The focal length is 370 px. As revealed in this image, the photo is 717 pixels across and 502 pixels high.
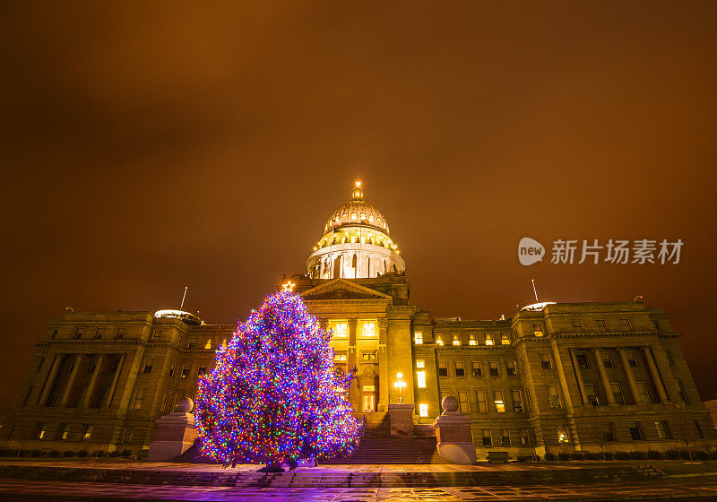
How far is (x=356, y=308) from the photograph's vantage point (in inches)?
1970

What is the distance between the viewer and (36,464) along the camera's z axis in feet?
93.7

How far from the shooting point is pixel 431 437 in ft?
115

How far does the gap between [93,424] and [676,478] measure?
191ft

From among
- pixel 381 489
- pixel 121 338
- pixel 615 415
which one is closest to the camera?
pixel 381 489

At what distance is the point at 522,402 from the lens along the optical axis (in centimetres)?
4788

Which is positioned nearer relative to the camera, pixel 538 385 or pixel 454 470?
pixel 454 470

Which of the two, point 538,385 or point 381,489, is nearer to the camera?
point 381,489

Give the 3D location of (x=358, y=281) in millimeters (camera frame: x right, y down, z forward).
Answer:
(-72, 4954, 60031)

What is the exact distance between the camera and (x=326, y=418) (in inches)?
787

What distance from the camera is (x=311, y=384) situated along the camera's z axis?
66.0ft

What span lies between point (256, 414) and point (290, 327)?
4783 mm

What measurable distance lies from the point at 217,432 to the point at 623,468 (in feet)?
71.4

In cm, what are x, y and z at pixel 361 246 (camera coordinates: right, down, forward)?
(65, -83, 7738)

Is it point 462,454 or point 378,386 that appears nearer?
point 462,454

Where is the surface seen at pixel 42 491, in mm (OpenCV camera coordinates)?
(-13977, 10647, 16578)

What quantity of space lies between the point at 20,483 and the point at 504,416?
45.9 m

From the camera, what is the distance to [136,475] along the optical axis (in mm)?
20734

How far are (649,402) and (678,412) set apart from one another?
260 cm

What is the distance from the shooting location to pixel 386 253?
79.4m

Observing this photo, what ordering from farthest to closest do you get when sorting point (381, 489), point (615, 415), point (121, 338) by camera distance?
1. point (121, 338)
2. point (615, 415)
3. point (381, 489)

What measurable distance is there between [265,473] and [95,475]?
964 cm

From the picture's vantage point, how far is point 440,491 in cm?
1686
